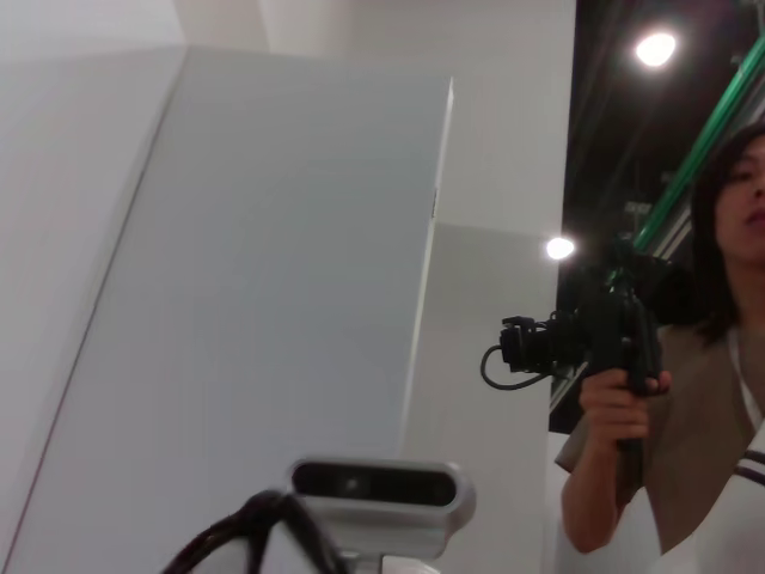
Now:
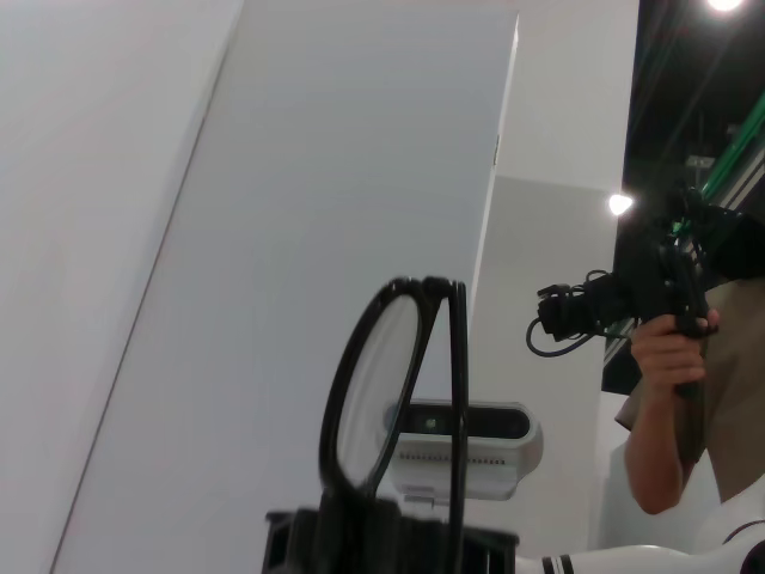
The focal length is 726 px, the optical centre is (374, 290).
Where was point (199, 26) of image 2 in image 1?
[139, 82]
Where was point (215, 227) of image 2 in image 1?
[154, 280]
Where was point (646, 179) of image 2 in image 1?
[585, 225]
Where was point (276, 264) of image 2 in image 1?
[216, 317]
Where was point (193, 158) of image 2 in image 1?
[132, 211]
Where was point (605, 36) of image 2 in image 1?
[541, 90]
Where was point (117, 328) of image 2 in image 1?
[50, 384]
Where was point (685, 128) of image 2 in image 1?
[621, 176]
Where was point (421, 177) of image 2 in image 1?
[361, 229]
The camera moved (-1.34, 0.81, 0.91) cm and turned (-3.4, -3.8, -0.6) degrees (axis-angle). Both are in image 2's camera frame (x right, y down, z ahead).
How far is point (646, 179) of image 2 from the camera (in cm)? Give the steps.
Same point in image 1: (585, 225)
Lens distortion: small
Corrected for the turn = (585, 225) rotated by (3.4, 3.8, 0.6) degrees = (641, 182)
Disparity in x = 641 - 646 = -5 px, too small to triangulate
Depth: about 482.2 cm
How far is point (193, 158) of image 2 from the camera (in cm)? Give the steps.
Same point in image 1: (132, 211)
Lens distortion: small
Corrected for the turn = (132, 211) rotated by (3.4, 3.8, 0.6) degrees = (184, 167)
Disparity in x = 184 - 193 = -9 px, too small to triangulate
Depth: about 91.0 cm
